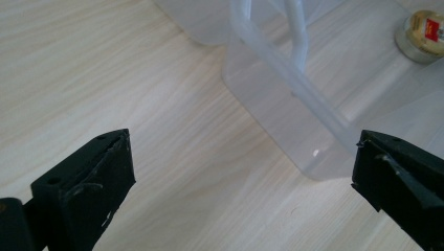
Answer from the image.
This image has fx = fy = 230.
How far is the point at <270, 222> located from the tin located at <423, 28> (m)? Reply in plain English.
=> The point at <270, 222> and the tin located at <423, 28> sit about 0.317 m from each other.
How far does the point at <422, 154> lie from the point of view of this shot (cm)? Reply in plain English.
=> From the viewpoint of this photo, the point at <422, 154> is 6.8 cm away.
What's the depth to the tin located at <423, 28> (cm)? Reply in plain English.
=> The tin located at <423, 28> has a depth from the camera of 29.4 cm.
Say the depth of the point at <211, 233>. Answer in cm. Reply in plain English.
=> The point at <211, 233> lies at roughly 20.8 cm from the camera.
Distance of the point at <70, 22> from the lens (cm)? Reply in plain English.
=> The estimated depth of the point at <70, 22> from the camera is 26.1 cm.
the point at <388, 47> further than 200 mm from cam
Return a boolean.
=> true
